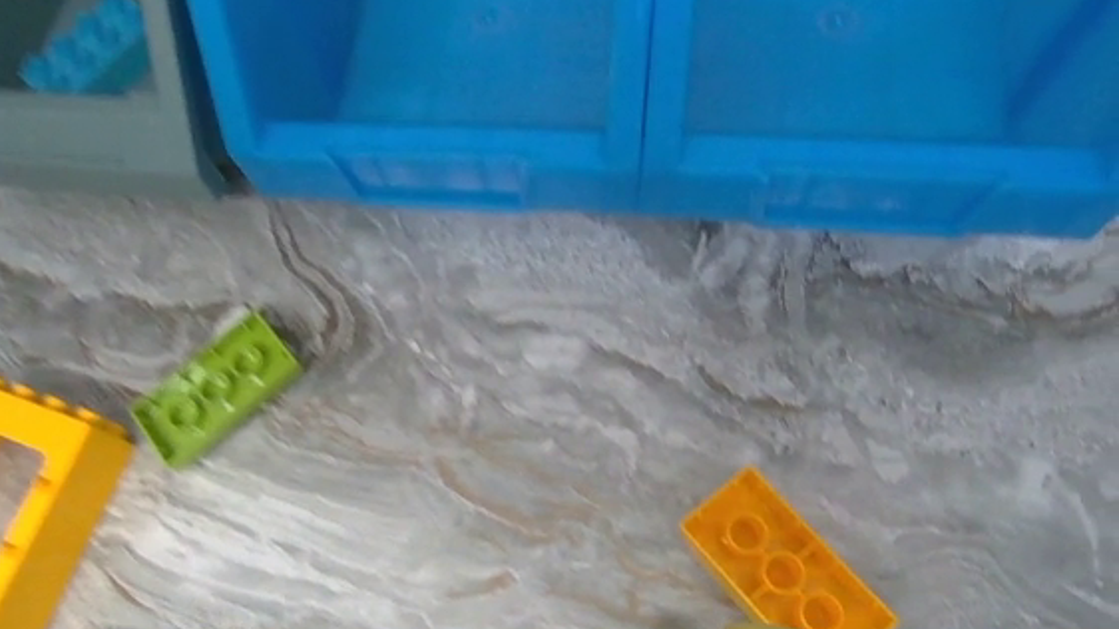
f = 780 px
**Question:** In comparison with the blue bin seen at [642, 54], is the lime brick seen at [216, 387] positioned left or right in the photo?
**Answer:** left

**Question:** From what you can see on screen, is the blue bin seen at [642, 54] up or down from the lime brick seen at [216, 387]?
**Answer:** up

